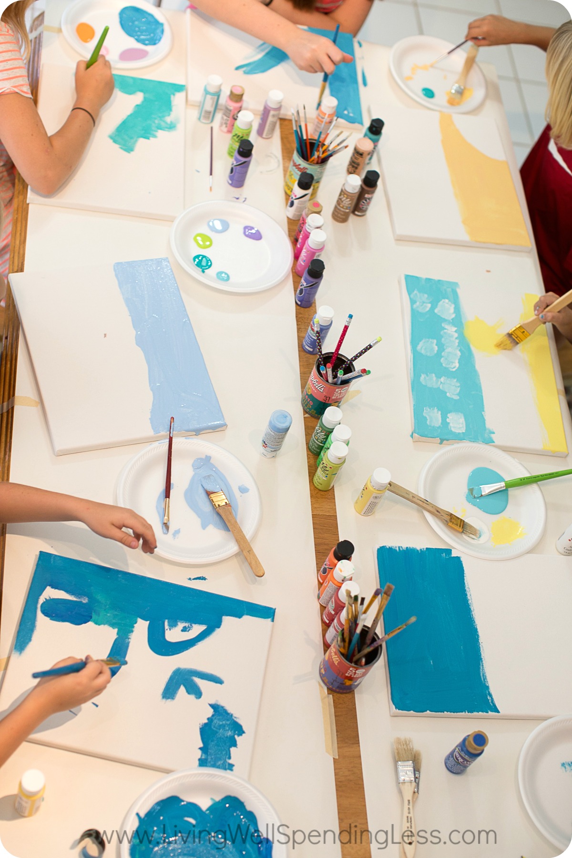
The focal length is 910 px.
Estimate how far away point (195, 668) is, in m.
1.32
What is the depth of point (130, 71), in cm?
184.0
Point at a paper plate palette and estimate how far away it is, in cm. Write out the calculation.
Position in the image: (184, 494)
Endpoints: (127, 462), (251, 537)
Apparent span = sqrt((251 - 127)^2 + (537 - 462)^2) = 145 px
Actual span ≈ 22.8 cm
Distance from the camera = focal length * actual span / apparent span = 910 * 22.8 / 145 = 143.1 cm
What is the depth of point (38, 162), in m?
1.60
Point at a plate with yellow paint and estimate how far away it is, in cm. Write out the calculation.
Position in the image: (489, 514)
Endpoints: (433, 455), (534, 545)
Apparent span = sqrt((534 - 433)^2 + (545 - 455)^2) = 135 px
Actual span ≈ 23.0 cm
Distance from the camera = focal length * actual span / apparent span = 910 * 23.0 / 135 = 155.0 cm
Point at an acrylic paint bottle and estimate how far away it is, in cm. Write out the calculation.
Position in the image: (335, 581)
Endpoints: (319, 601), (350, 562)
Apparent span = sqrt((350 - 319)^2 + (601 - 562)^2) = 50 px
Actual span ≈ 7.3 cm
Distance from the camera = focal length * actual span / apparent span = 910 * 7.3 / 50 = 132.9 cm
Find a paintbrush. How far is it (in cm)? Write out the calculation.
Position in the image: (168, 481)
Endpoints: (166, 533), (171, 417)
Apparent span = sqrt((171 - 166)^2 + (533 - 417)^2) = 116 px
Actual span ≈ 17.8 cm
Distance from the camera = focal length * actual span / apparent span = 910 * 17.8 / 116 = 139.6 cm
